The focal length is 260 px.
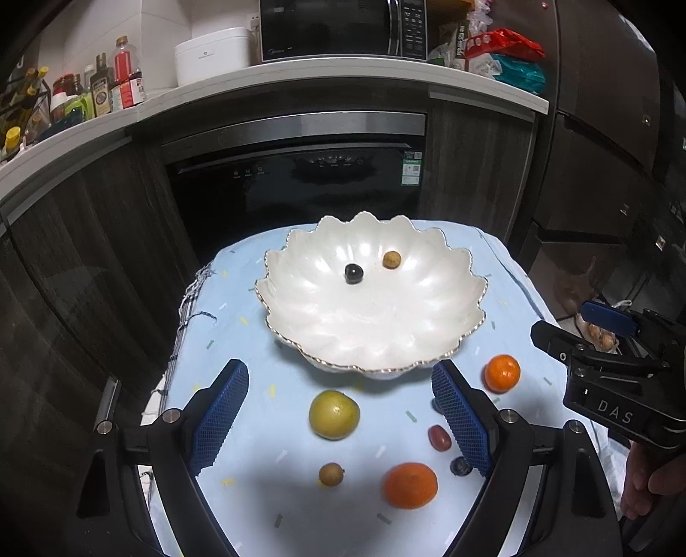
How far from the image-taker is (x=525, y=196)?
592 millimetres

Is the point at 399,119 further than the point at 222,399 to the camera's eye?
Yes

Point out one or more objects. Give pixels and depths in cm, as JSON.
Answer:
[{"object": "dark grape", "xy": [354, 273], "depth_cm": 37.4}, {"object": "blue tablecloth", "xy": [240, 343], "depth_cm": 31.4}, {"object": "small tan fruit", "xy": [391, 259], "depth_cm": 39.5}, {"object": "yellow-green fruit", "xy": [333, 414], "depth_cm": 21.0}, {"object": "scalloped white bowl", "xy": [300, 326], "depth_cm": 31.7}]

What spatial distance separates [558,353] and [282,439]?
0.242 meters

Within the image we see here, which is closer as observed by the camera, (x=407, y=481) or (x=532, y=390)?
(x=407, y=481)

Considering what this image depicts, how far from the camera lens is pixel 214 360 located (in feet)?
0.959

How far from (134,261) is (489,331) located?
0.641 meters

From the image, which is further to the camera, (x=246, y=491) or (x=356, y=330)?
(x=356, y=330)

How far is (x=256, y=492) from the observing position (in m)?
0.182

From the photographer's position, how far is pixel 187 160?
0.480 meters

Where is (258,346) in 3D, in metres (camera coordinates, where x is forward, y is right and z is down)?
(0.311, -0.102, 0.070)

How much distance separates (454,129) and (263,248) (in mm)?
500

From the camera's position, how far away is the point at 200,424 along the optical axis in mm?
66

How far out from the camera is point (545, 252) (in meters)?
0.594

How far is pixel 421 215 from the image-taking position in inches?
25.37

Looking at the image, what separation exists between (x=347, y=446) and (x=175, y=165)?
2.124 ft

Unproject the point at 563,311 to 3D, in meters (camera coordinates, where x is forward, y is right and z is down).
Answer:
(0.828, 0.954, 0.090)

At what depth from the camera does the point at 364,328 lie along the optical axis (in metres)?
0.324
